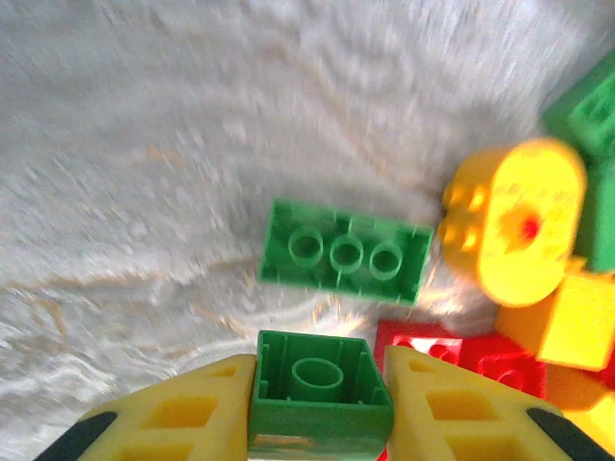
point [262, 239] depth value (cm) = 16.2
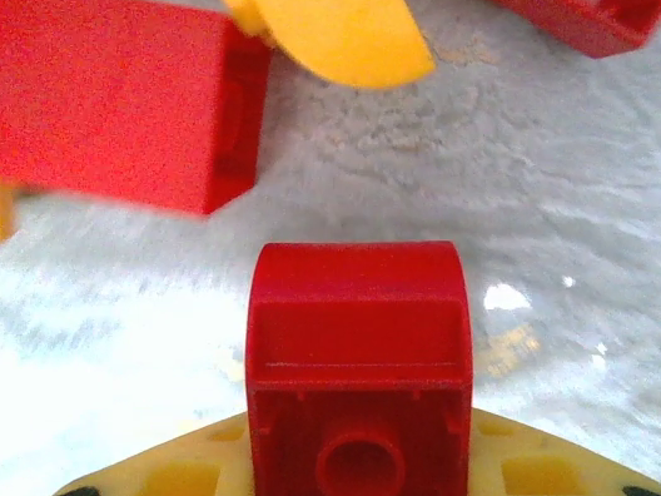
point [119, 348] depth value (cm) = 12.5
